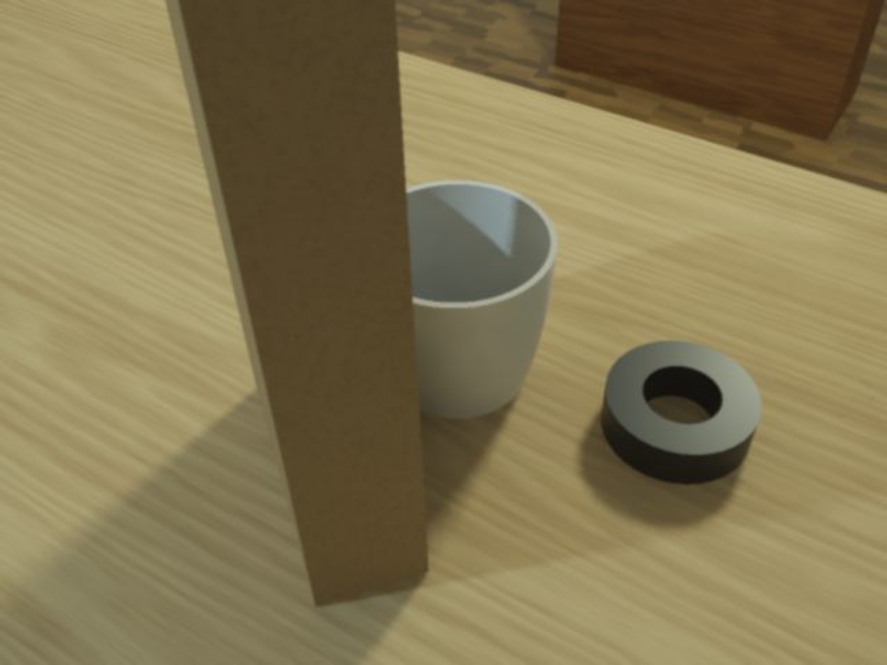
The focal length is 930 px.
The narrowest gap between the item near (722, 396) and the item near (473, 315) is 3 cm.
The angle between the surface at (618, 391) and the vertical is 90°.
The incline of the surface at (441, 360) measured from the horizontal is 84°.
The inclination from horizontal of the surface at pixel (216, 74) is 90°.
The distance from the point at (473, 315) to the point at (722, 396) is 11 cm.
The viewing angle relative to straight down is 46°.
